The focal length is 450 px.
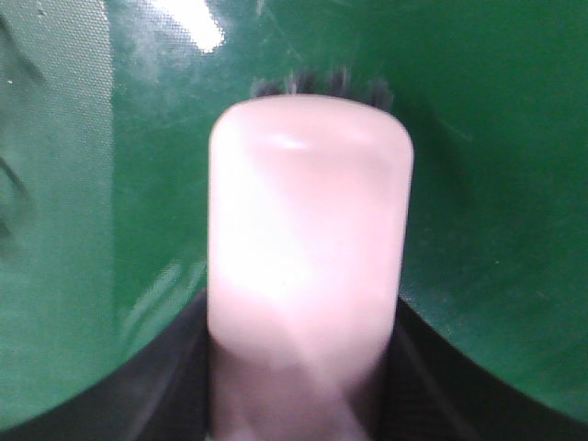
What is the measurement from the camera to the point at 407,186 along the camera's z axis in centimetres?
10.6

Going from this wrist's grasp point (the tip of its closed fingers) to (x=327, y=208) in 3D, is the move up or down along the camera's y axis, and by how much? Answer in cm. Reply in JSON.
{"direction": "up", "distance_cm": 3.0}

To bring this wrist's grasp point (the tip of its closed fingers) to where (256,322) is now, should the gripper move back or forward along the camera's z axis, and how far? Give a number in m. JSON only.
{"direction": "back", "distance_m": 0.022}

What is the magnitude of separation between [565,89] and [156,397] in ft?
0.545

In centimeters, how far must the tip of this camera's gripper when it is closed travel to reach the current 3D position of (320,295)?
2.7

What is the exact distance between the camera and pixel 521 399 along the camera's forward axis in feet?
0.251

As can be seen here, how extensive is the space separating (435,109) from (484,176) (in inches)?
1.33

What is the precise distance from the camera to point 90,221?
0.197 meters

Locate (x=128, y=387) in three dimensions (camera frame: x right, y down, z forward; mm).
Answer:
(-29, 32, 81)

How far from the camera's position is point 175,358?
8.8 cm

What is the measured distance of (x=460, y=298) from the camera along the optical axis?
0.200 metres

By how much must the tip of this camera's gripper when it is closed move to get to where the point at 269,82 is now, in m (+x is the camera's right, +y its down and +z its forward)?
(-0.009, -0.077, 0.050)

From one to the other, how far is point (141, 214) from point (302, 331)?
120 mm

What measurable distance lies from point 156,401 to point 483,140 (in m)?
0.147

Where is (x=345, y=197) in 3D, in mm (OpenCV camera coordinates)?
(11, -2, 94)

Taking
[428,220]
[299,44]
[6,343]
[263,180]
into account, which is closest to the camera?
[263,180]

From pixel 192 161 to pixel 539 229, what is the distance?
0.143m

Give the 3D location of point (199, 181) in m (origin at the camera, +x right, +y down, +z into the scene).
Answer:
(-0.039, -0.010, 0.187)

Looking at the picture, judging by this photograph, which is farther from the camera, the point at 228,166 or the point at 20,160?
the point at 20,160

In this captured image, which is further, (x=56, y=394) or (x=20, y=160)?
(x=56, y=394)

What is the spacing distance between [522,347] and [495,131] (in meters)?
0.103

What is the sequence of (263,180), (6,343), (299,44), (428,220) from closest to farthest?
(263,180) → (299,44) → (428,220) → (6,343)

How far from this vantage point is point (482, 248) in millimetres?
191

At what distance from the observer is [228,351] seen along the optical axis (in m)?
0.102

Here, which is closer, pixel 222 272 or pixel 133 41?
pixel 222 272

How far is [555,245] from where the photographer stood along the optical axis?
0.616 ft

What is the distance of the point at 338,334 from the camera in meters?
0.091
